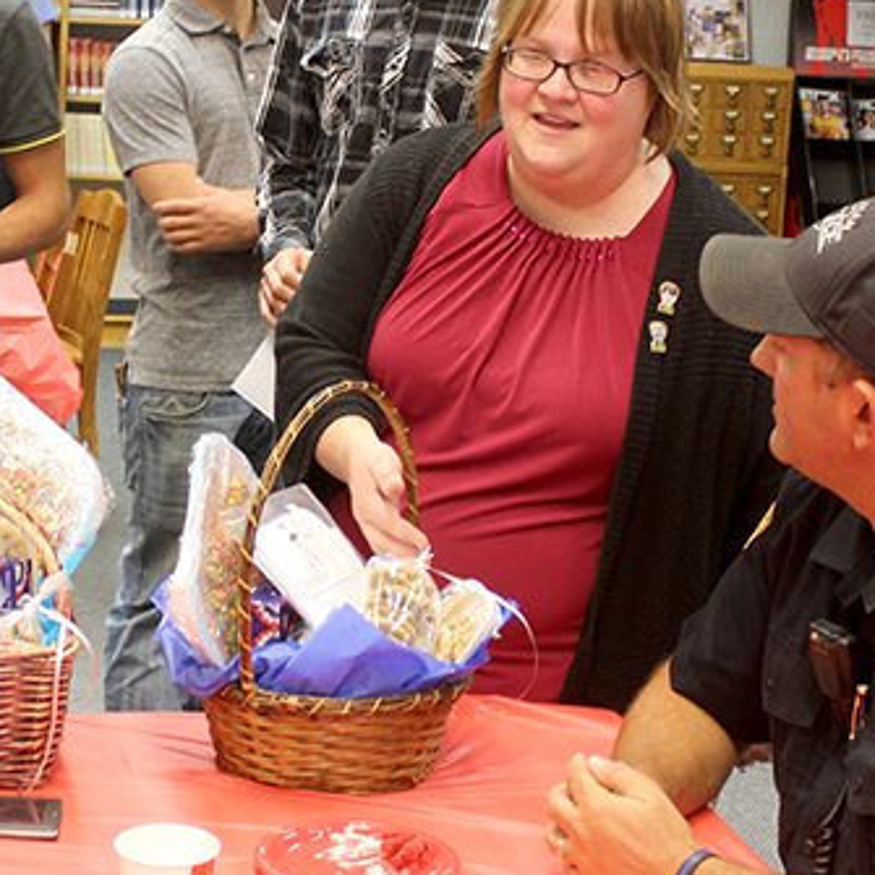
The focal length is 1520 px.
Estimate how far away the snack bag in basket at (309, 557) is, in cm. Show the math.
Edges: (273, 494), (359, 613)
Actual span ≈ 14.7 cm
Span in the image = √((359 − 273)² + (613 − 494)²) = 147 px
Distance from the camera = focal length × actual span ÷ span in the image = 1520 × 14.7 ÷ 147 = 152.0 cm
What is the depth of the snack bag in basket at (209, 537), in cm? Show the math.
Edges: (224, 436), (195, 648)
Actual span ≈ 20.6 cm
Span in the image = √((224 − 195)² + (648 − 436)²) = 214 px
Distance from the camera = focal length × actual span ÷ span in the image = 1520 × 20.6 ÷ 214 = 146.3 cm
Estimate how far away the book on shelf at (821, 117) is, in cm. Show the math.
Edges: (800, 113), (848, 113)
Actual span ≈ 25.1 cm
Span in the image = 848 − 800 = 48 px
Distance from the camera = focal length × actual span ÷ span in the image = 1520 × 25.1 ÷ 48 = 794.8 cm
